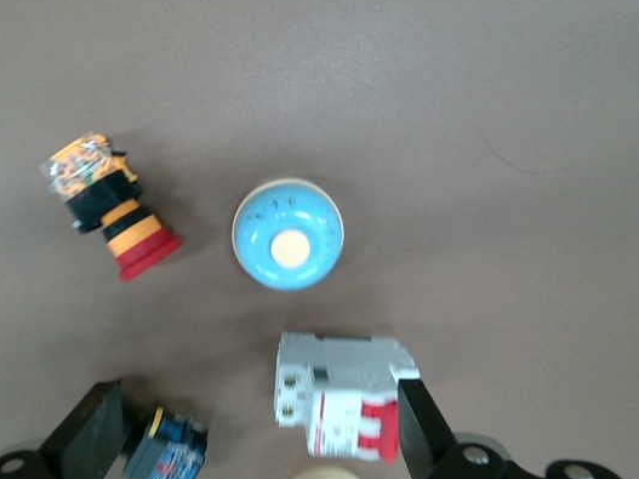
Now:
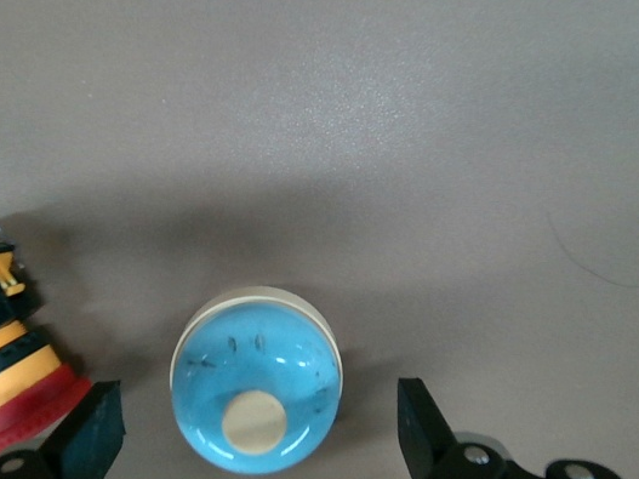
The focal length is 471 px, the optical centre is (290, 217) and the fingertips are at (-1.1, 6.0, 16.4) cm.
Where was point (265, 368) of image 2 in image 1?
[296, 217]
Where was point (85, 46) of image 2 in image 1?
[169, 17]
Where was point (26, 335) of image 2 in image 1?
[139, 208]
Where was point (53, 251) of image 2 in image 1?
[151, 156]
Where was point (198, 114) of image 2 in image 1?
[244, 61]
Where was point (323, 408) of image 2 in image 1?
[332, 242]
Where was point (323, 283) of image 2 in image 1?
[329, 173]
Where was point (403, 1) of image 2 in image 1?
out of view
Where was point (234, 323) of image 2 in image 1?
[275, 193]
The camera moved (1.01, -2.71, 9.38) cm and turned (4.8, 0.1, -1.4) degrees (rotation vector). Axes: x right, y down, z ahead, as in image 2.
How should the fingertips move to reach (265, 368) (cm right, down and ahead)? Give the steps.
In image 1: (296, 217)
Lens distortion: small
With the camera's turn undone = (296, 217) rotated by (-4.8, -0.1, 1.4) degrees = (295, 257)
Disparity in y = 257 - 368 = -111 px
Pixels from centre = 257 - 217 = 40 px
Depth = (focal length × move down - pixels from centre × move ahead) / disparity = (471 × (-2.71) - 40 × 9.38) / (-111) = (-1276.41 - 375.2) / (-111) = -1651.61 / (-111) = 14.9 cm
Right of the camera = (x - centre x) × depth / focal length = (265 - 290) × 14.9 / 471 = -0.8 cm
Down from the camera = (y - centre y) × depth / focal length = (368 - 217) × 14.9 / 471 = 4.8 cm
From the fingertips = (right, down, depth) - fingertips = (-0.8, 4.8, 14.9) - (-1.1, 6.0, 16.4) = (0.3, -1.2, -1.5) cm
Between the fingers? maybe
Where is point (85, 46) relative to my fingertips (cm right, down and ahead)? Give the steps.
In image 1: (169, 17)
Lens distortion: small
With the camera's turn undone = (169, 17) rotated by (-4.8, -0.1, 1.4) degrees = (176, 59)
Disparity in x = 176 - 85 = 91 px
Pixels from centre = 176 - 290 = -114 px
Depth = (focal length × move right - pixels from centre × move ahead) / disparity = (471 × 1.01 - (-114) × 9.38) / 91 = (475.71 - (-1069.32)) / 91 = 1545.03 / 91 = 17.0 cm
Right of the camera = (x - centre x) × depth / focal length = (85 - 290) × 17.0 / 471 = -7.4 cm
Down from the camera = (y - centre y) × depth / focal length = (46 - 217) × 17.0 / 471 = -6.2 cm
From the fingertips = (right, down, depth) - fingertips = (-7.4, -6.2, 17.0) - (-1.1, 6.0, 16.4) = (-6.3, -12.2, 0.6) cm
Between the fingers? no
